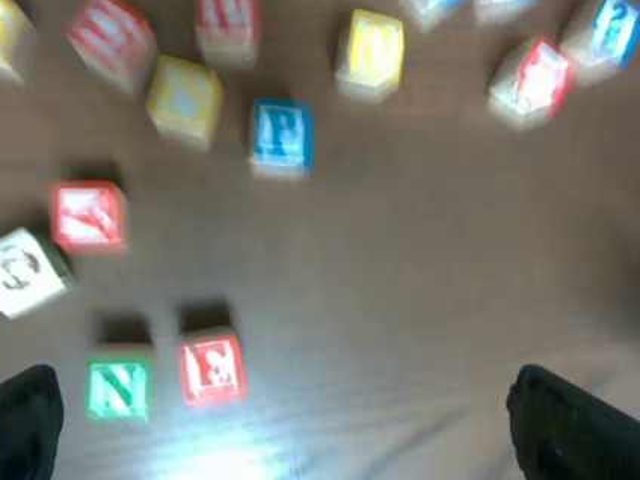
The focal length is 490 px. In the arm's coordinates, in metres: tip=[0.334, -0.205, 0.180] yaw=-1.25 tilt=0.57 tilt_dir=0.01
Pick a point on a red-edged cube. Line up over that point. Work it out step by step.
Red-edged cube: at (212, 366)
Going straight down, the gripper lands at: (216, 307)
Offset right in the image ≈ -0.003 m
Offset up in the image ≈ -0.026 m
Image right, in the arm's axes = (cos(yaw), sin(yaw)) = (cos(-1.25), sin(-1.25)) = (0.315, -0.949)
Image up, in the arm's axes = (-sin(yaw), cos(yaw)) = (0.949, 0.315)
Move = offset right · image right + offset up · image up = -0.003 · (0.315, -0.949) + (-0.026) · (0.949, 0.315) = (-0.026, -0.005) m
New position = tip + move = (0.334, -0.205) + (-0.026, -0.005) = (0.308, -0.210) m
Distance to move = √((-0.026)² + (-0.005)²) = 0.026 m
Lined up already (within 0.02 m)? 0.026 ≥ 0.02, so no
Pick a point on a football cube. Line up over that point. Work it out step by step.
Football cube: at (184, 98)
Going straight down, the gripper lands at: (216, 307)
Offset right in the image ≈ -0.020 m
Offset up in the image ≈ 0.108 m
Image right, in the arm's axes = (cos(yaw), sin(yaw)) = (cos(-1.25), sin(-1.25)) = (0.315, -0.949)
Image up, in the arm's axes = (-sin(yaw), cos(yaw)) = (0.949, 0.315)
Move = offset right · image right + offset up · image up = -0.020 · (0.315, -0.949) + 0.108 · (0.949, 0.315) = (0.096, 0.053) m
New position = tip + move = (0.334, -0.205) + (0.096, 0.053) = (0.430, -0.152) m
Distance to move = √(0.096² + 0.053²) = 0.110 m
Lined up already (within 0.02 m)? 0.110 ≥ 0.02, so no
